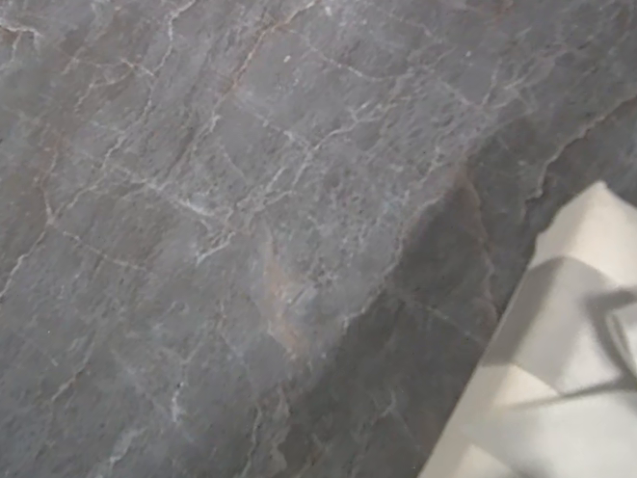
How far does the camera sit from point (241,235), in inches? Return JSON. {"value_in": 6.1}
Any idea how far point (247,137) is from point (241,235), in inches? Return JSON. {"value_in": 0.9}
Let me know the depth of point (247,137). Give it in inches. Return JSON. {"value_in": 6.3}
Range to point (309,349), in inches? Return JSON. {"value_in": 5.9}
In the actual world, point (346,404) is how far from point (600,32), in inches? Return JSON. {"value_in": 4.2}
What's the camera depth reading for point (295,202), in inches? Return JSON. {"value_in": 6.2}
